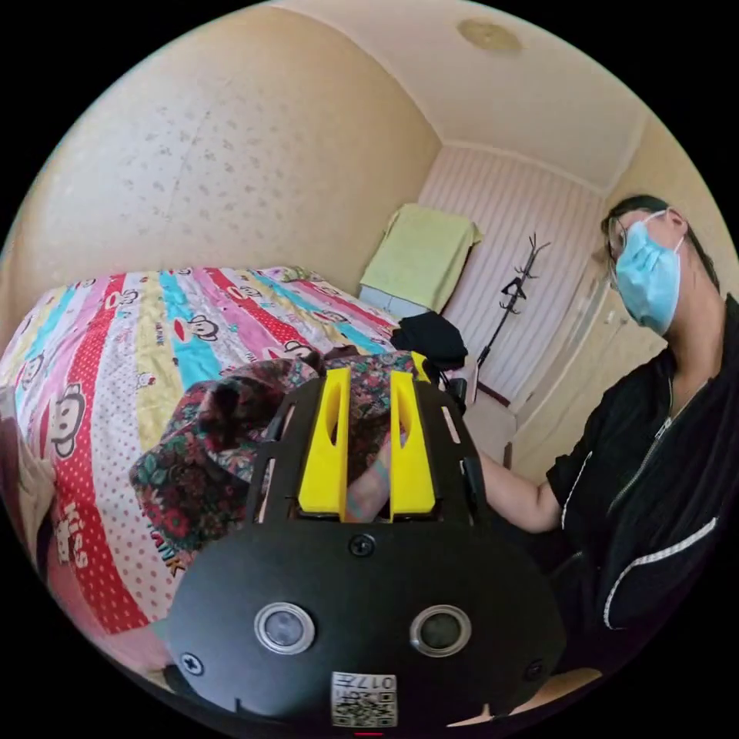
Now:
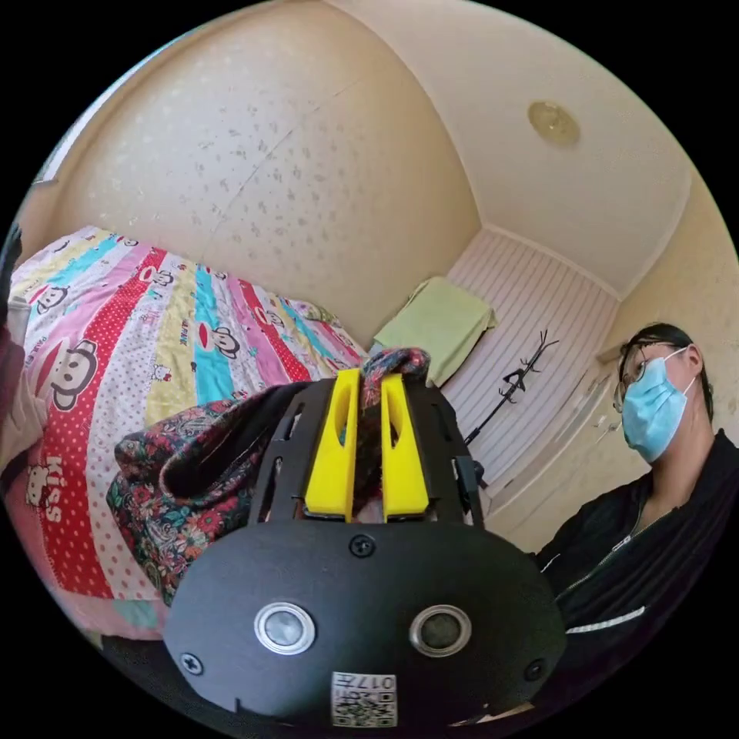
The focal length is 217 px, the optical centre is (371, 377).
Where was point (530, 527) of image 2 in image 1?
[561, 434]
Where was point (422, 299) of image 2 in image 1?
[398, 230]
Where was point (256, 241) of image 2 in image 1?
[209, 225]
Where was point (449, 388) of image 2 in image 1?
[450, 311]
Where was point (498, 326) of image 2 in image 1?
[484, 239]
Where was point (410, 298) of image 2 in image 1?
[386, 232]
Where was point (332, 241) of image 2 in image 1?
[286, 197]
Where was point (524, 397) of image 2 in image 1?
[527, 306]
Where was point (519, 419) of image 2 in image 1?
[527, 329]
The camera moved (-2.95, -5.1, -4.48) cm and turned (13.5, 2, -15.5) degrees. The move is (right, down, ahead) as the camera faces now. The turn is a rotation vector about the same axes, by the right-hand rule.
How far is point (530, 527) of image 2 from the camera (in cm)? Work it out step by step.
In image 1: (561, 434)
Lens distortion: too large to triangulate
Depth by eye ≈ 93.0 cm
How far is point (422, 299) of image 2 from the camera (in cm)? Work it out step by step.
In image 1: (398, 230)
Lens distortion: too large to triangulate
Depth by eye ≈ 267.5 cm
